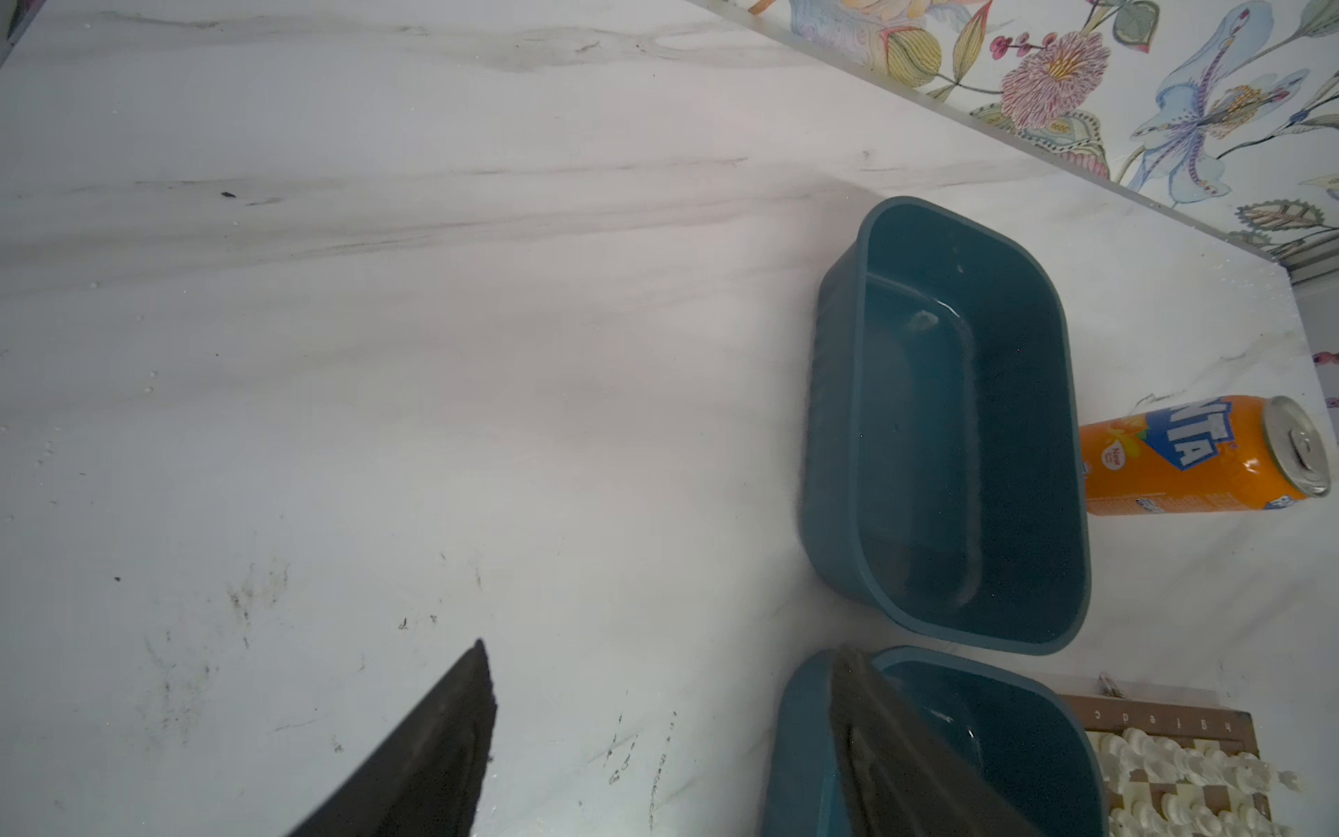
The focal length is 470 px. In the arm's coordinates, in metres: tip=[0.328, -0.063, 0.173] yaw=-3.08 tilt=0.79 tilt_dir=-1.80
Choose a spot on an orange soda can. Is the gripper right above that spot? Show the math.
Orange soda can: at (1141, 475)
Spot straight below the gripper: (569, 601)
Offset right in the picture ≈ 0.371 m
Offset up in the picture ≈ 0.065 m
Picture right, in the arm's axes = (cos(yaw), sin(yaw)) = (cos(-3.08), sin(-3.08)) = (-0.998, -0.062)
Picture up, in the arm's axes = (-sin(yaw), cos(yaw)) = (0.062, -0.998)
Move = offset right × picture right + offset up × picture up = 0.371 × (-0.998, -0.062) + 0.065 × (0.062, -0.998) = (-0.366, -0.088) m
New position = tip + move = (0.328, -0.063) + (-0.366, -0.088) = (-0.038, -0.151) m
Length of the move = √((-0.366)² + (-0.088)²) = 0.376 m
Lined up (within 0.02 m)? 0.376 ≥ 0.02, so no
